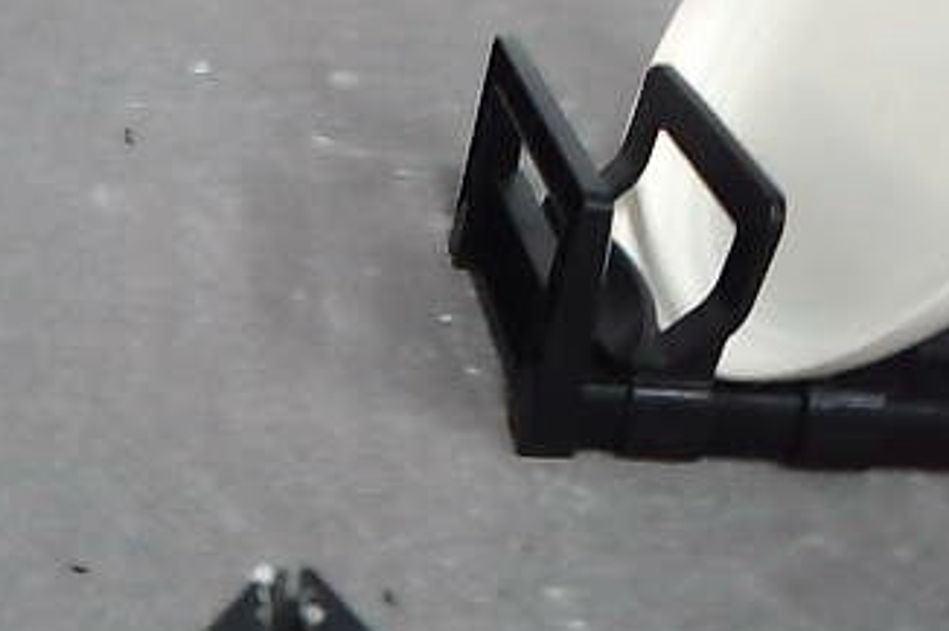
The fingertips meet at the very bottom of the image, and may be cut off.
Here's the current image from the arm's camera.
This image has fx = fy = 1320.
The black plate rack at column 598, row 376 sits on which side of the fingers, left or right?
Right
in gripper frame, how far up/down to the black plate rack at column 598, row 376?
6.4 centimetres down
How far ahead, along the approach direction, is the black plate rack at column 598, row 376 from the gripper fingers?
22.7 centimetres
